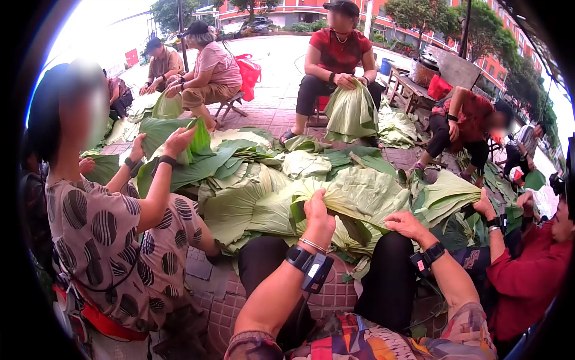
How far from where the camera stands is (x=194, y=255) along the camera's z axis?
72.2 cm

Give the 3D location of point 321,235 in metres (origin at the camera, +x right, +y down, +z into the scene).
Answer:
(0.038, 0.103, 0.325)

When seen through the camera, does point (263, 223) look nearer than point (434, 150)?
Yes

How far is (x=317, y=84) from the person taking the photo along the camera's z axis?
3.352 feet

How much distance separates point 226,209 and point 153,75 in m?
1.69

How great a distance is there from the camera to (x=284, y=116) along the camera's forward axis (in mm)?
1523

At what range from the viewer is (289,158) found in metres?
1.01

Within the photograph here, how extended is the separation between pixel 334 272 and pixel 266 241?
1.660 feet

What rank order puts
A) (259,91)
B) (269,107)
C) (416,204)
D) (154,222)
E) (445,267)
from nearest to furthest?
1. (445,267)
2. (154,222)
3. (416,204)
4. (269,107)
5. (259,91)

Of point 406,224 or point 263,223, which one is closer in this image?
point 406,224

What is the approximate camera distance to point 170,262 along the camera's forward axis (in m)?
0.39

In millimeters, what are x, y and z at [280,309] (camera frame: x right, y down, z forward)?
(-34, 223, 256)

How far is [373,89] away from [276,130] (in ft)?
2.51

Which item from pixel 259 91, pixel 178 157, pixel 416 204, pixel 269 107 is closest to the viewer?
pixel 178 157

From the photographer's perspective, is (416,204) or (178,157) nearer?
(178,157)

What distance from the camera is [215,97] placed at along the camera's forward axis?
3.771 ft

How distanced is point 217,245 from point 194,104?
95.1 cm

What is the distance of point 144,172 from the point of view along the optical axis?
0.48 meters

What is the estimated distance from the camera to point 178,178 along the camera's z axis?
577mm

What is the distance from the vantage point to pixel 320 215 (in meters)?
0.34

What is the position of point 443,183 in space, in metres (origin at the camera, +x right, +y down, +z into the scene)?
(0.625, 0.018, 0.626)

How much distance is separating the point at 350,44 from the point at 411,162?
3.137ft

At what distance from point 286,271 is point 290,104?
1.66 m
